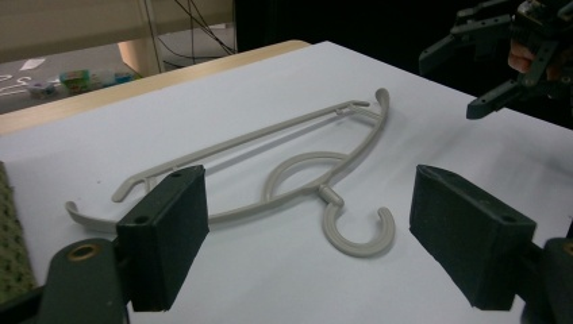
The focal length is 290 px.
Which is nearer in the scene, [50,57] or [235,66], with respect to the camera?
[235,66]

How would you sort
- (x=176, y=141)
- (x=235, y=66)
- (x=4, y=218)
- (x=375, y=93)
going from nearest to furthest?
1. (x=4, y=218)
2. (x=176, y=141)
3. (x=375, y=93)
4. (x=235, y=66)

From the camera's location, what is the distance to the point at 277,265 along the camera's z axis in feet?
0.80

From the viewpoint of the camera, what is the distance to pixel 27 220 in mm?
257

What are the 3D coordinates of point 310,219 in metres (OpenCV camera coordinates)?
(0.023, 0.055, 0.280)

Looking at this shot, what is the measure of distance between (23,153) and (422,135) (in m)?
0.48

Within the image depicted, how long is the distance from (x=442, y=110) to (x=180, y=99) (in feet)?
1.31

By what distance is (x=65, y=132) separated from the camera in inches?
13.91

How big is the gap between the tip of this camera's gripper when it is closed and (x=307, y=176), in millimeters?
212

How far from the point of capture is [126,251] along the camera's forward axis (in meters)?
0.07

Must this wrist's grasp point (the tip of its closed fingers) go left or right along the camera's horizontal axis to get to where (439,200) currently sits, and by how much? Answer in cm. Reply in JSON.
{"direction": "right", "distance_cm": 3.6}

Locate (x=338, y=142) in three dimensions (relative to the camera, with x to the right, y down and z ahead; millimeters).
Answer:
(67, -25, 376)

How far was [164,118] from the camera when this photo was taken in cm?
39.0

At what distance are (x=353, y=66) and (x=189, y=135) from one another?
0.35 metres

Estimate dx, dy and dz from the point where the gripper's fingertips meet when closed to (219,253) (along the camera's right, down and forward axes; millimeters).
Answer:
(-66, 70, 133)

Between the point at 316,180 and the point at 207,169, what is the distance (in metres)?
0.12

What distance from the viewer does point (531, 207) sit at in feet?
1.02

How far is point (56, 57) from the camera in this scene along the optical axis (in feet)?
6.42

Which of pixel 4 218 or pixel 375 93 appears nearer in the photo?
pixel 4 218

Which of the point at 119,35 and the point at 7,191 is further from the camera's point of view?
the point at 119,35

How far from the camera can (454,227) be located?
0.264 feet

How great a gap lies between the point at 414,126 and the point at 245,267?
311 mm

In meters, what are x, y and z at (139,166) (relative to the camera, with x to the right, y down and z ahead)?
(-0.160, 0.005, 0.318)

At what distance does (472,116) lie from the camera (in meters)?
0.26

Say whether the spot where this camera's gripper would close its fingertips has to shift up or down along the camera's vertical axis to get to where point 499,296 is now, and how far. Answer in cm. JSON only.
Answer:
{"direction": "down", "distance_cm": 2.5}

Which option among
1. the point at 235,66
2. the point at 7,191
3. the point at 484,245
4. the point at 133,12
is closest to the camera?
the point at 484,245

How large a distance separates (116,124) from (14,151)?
0.346 feet
